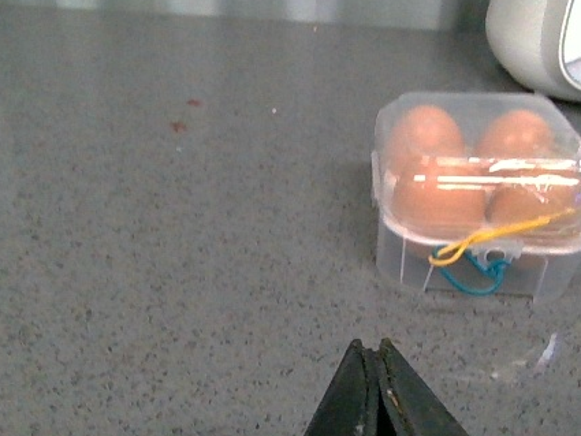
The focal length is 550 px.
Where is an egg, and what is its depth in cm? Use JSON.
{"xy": [520, 134], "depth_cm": 27.6}
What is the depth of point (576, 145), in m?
0.252
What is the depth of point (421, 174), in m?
0.241
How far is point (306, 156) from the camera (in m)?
0.368
